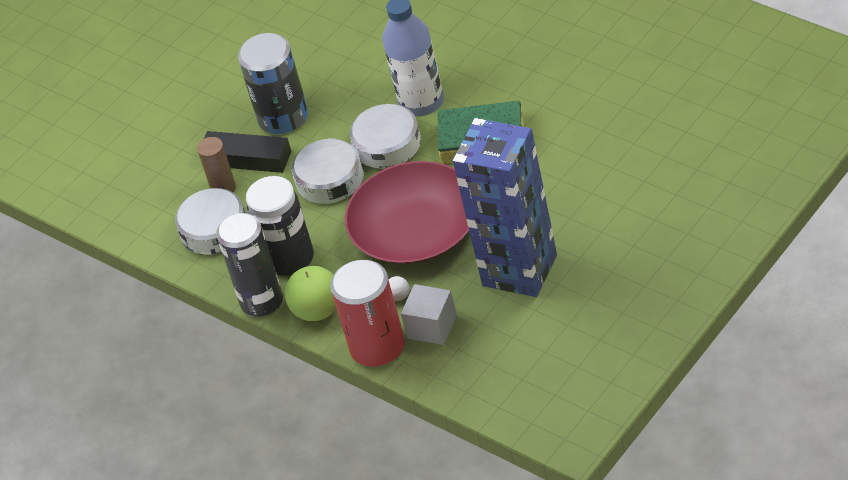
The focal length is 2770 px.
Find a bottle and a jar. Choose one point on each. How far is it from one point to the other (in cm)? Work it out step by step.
Bottle: pixel (411, 60), depth ≈ 339.9 cm
Jar: pixel (281, 223), depth ≈ 325.7 cm
Offset across the image ≈ 25.2 cm
Depth offset = 339.9 - 325.7 = 14.2 cm
Total distance = √(offset across the image² + depth offset²) = √(25.2² + 14.2²) = 28.9 cm
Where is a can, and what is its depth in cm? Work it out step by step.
Location: (327, 171)
Edges: (294, 180), (360, 162)
Apparent size = √((360 - 294)² + (180 - 162)²) = 68 px
True size ≈ 8.4 cm
Distance from the camera = focal length · true size / apparent size = 2770 · 8.4 / 68 = 342.2 cm
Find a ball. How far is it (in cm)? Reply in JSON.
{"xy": [399, 288], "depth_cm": 325.3}
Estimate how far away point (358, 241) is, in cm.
331.6
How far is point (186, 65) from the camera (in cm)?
360.6
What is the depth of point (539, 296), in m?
3.242
